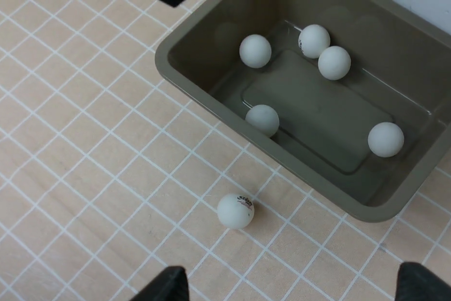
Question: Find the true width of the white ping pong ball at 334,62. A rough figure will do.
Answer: Roughly 40 mm

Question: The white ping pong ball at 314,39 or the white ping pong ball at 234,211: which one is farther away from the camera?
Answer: The white ping pong ball at 314,39

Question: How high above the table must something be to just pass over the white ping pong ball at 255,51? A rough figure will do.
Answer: Roughly 30 mm

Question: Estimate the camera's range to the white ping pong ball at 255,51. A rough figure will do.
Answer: Roughly 549 mm

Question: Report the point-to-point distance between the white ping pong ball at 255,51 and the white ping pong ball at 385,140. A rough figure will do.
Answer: Roughly 197 mm

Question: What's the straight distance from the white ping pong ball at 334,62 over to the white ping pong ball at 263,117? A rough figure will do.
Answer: Roughly 112 mm

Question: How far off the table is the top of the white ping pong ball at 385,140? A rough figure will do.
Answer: Roughly 36 mm

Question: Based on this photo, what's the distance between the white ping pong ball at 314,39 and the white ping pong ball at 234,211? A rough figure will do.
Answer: Roughly 240 mm

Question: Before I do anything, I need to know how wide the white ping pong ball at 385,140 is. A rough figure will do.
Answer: Roughly 39 mm

